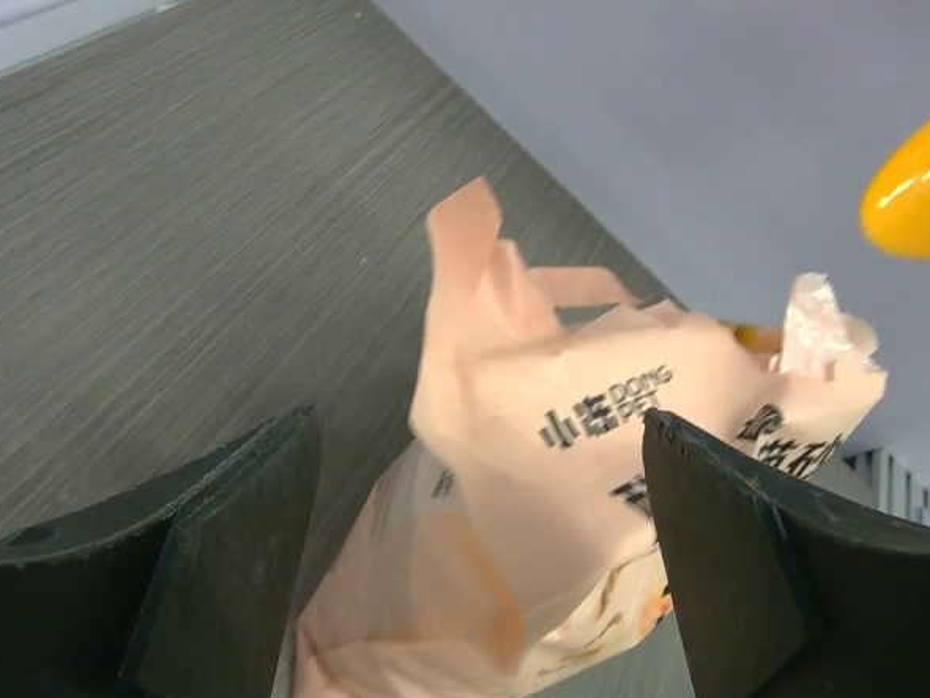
1. With respect to the picture, does the bag at (427, 583) head down or up to reach the yellow scoop at (929, 207)?
Up
2. In this wrist-camera shot, is the bag at (427, 583) to the right or the left of the yellow scoop at (929, 207)?
Left
